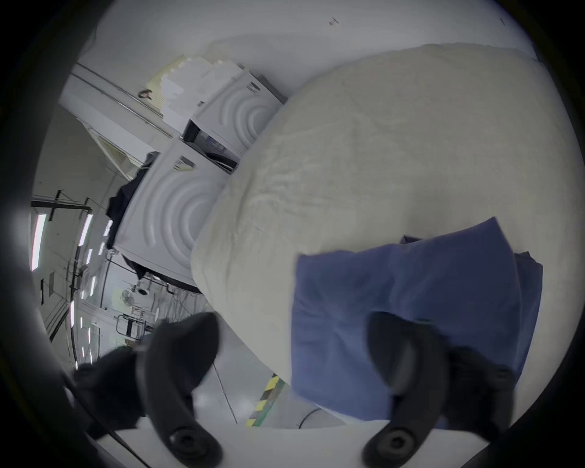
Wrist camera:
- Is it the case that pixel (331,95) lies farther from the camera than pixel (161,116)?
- No.
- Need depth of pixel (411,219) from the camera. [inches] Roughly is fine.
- 6 in.
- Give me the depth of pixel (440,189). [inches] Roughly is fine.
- 6 in.
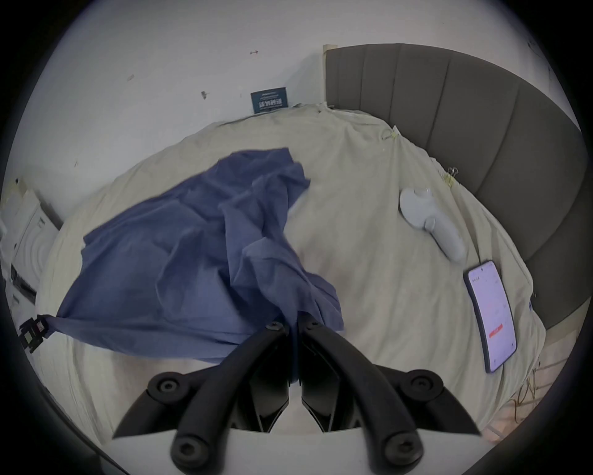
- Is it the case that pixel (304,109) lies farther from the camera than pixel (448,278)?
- Yes.
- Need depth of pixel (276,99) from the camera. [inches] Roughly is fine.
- 28 in.
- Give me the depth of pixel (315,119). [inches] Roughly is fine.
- 19 in.
